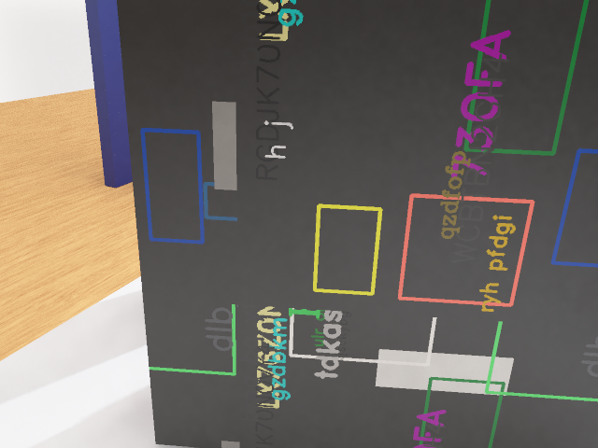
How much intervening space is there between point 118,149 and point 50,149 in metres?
0.956

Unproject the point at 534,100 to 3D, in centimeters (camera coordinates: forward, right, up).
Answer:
(17.5, 7.7, 4.0)

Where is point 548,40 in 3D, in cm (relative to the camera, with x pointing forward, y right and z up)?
(16.8, 7.8, 5.7)

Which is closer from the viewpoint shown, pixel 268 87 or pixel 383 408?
pixel 268 87

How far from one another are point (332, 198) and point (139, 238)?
75 millimetres

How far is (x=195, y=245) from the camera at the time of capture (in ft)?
0.668

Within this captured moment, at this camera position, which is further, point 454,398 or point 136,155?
point 454,398

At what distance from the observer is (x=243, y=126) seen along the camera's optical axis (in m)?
0.185

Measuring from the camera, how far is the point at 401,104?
0.586 feet

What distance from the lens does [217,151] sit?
0.621 feet

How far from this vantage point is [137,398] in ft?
0.890

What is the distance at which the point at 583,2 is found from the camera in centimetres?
16.4

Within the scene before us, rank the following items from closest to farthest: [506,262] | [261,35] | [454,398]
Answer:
[261,35], [506,262], [454,398]

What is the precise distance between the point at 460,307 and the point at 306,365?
66 millimetres

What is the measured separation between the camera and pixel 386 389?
8.75 inches

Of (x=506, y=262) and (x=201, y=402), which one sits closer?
(x=506, y=262)

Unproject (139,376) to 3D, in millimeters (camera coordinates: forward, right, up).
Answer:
(287, -85, -81)

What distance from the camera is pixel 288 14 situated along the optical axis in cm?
17.1

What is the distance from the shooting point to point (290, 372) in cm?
22.2

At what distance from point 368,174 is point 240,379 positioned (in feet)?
0.337

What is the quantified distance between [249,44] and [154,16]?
0.104 ft

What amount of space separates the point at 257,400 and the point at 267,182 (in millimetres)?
98

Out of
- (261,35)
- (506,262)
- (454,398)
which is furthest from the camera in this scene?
(454,398)
